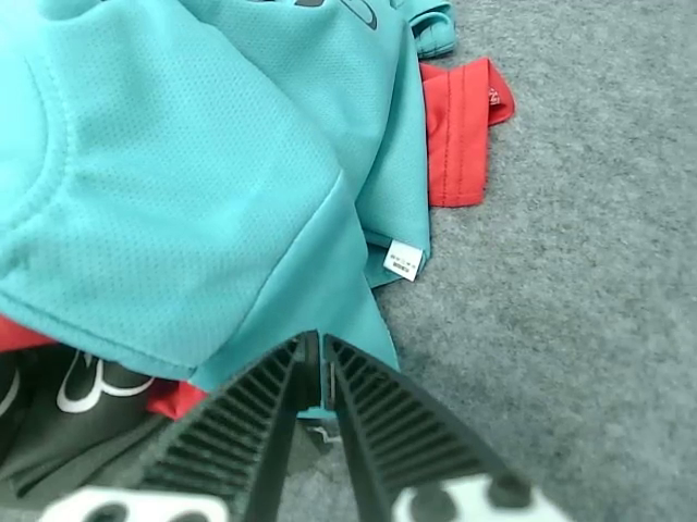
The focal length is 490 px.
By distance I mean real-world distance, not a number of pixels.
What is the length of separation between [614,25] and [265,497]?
304 millimetres

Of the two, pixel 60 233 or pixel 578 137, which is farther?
pixel 578 137

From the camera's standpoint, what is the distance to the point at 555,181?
0.758 ft

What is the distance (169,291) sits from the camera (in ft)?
0.35

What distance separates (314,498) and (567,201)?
16.7cm

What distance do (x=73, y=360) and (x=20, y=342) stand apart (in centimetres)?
4.6

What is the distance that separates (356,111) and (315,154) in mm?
55

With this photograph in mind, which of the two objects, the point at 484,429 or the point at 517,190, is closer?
the point at 484,429

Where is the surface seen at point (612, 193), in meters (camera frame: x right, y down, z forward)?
(0.124, -0.033, 0.230)

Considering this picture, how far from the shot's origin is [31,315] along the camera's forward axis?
0.307ft

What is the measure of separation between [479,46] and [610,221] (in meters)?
0.12

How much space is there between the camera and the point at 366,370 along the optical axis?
0.11m

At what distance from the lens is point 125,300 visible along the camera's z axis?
10.3 centimetres

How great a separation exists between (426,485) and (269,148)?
0.09 meters

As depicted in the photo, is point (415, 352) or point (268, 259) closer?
point (268, 259)

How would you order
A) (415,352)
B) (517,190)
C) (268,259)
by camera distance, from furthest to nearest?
(517,190), (415,352), (268,259)

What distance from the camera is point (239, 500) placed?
0.07m

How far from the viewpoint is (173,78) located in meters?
0.13

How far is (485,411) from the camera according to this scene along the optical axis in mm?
186

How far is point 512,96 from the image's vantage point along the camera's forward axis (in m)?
0.23

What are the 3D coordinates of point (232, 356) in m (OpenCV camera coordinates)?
(-0.029, 0.023, 0.123)

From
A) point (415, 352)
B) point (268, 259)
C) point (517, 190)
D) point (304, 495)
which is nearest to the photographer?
point (268, 259)

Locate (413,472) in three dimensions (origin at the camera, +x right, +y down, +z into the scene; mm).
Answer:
(11, 35, 82)
